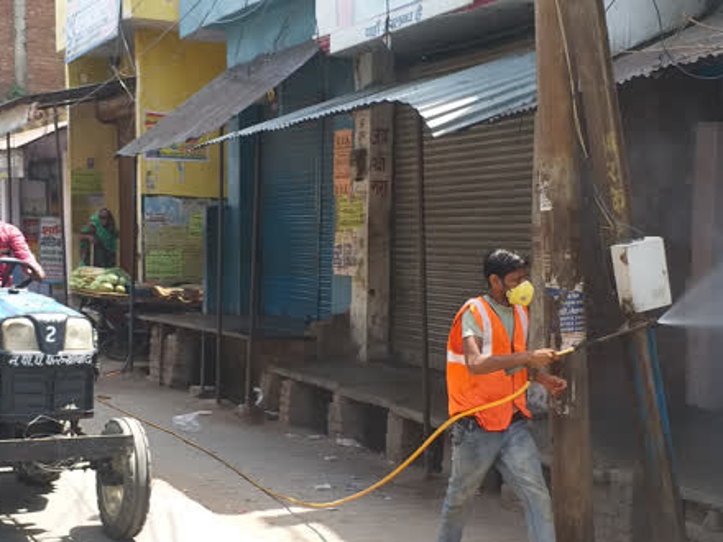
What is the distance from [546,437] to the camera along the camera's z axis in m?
8.38

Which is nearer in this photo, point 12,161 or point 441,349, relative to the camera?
point 441,349

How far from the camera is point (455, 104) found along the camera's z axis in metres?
7.92

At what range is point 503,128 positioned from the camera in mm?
10828

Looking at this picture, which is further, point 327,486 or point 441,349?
point 441,349

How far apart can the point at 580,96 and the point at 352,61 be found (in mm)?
7362

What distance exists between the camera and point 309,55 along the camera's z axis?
42.3 feet

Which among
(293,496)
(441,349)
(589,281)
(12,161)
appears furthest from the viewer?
(12,161)

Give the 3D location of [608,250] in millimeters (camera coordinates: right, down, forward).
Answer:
(1351, -110, 6210)

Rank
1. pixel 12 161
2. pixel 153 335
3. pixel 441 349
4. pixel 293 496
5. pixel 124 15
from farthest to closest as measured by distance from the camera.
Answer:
pixel 12 161 → pixel 124 15 → pixel 153 335 → pixel 441 349 → pixel 293 496

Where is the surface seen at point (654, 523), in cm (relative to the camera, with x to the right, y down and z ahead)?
(164, 141, 628)

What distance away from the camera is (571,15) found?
6131 millimetres

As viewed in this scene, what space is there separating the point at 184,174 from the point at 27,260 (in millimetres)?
8757

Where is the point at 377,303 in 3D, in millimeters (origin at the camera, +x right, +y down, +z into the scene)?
(171, 354, 12398)

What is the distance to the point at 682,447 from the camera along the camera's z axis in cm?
781

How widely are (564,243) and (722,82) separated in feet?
11.9

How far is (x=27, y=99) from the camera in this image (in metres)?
20.2

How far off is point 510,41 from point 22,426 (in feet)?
19.7

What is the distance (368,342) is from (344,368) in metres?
0.65

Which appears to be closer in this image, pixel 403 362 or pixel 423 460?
pixel 423 460

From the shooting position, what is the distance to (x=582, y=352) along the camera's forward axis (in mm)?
6170

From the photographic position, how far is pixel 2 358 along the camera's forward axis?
258 inches

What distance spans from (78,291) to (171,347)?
10.2 feet
